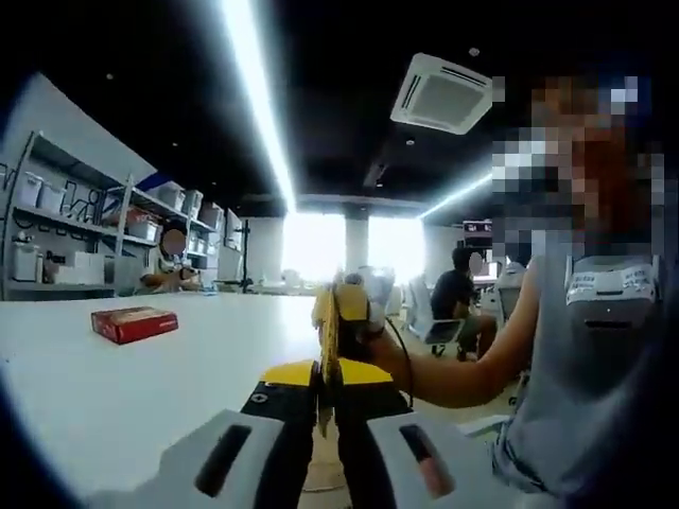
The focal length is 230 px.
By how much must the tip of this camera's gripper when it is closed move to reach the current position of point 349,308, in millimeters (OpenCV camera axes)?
(16, -8, 65)

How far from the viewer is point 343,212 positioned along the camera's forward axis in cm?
489.3

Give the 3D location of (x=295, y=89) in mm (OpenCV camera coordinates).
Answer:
(-401, -1770, 1854)

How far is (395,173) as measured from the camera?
141.04 inches

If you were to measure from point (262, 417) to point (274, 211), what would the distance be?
5.139 metres

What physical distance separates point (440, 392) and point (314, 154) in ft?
11.331

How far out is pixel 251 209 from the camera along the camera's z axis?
4.901 meters

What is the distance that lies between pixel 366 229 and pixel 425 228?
4.658 feet

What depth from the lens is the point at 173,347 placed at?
0.392 metres

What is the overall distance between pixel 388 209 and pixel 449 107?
326.3 cm

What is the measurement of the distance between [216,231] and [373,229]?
3.364m

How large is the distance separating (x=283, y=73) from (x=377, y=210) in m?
3.634

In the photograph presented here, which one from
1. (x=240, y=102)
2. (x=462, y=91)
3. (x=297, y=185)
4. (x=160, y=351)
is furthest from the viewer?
(x=297, y=185)

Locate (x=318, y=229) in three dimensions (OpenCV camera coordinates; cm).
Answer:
(-32.4, -62.0, 488.3)

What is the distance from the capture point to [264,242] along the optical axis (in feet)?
15.753

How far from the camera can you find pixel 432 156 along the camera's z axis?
2.905m

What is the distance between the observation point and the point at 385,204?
463.2 centimetres

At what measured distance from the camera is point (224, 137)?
260.2 cm

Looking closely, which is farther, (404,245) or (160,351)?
(404,245)

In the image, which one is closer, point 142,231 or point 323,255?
point 142,231

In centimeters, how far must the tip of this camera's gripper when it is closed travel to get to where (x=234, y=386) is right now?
26.7

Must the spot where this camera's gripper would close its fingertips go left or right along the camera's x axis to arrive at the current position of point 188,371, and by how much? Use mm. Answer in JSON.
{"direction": "left", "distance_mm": 252}

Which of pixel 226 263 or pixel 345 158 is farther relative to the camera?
pixel 345 158

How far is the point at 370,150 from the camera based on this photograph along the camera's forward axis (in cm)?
299.3

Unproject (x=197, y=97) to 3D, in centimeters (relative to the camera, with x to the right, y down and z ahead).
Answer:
(-154.7, -183.5, 170.8)

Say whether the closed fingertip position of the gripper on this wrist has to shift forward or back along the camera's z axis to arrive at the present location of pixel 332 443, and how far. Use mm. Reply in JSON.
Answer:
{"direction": "forward", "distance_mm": 50}

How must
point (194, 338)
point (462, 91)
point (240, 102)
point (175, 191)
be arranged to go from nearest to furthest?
point (194, 338) → point (462, 91) → point (240, 102) → point (175, 191)
